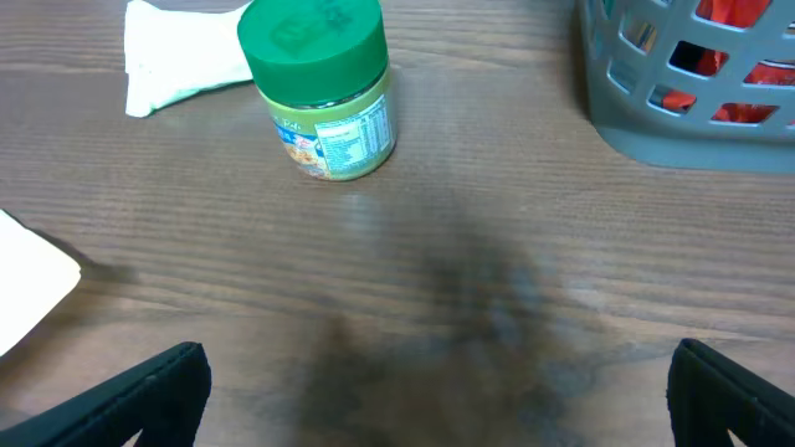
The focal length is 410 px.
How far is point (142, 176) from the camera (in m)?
0.249
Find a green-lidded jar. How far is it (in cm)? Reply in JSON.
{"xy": [313, 41], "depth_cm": 17.5}
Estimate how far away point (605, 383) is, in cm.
17.1
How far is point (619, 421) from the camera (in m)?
0.163
